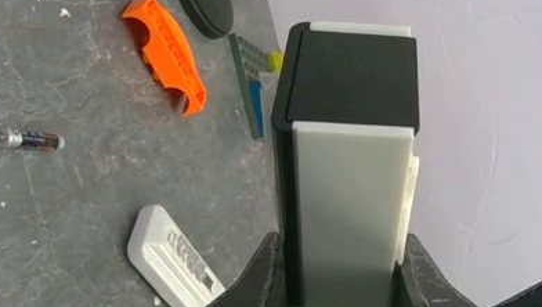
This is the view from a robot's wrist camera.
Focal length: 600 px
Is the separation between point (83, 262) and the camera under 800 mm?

yes

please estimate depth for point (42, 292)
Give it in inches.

12.8 in

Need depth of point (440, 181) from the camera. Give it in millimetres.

856 mm

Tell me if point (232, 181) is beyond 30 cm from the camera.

yes

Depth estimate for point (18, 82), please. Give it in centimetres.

35.8 cm

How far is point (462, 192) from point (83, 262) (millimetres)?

619 mm

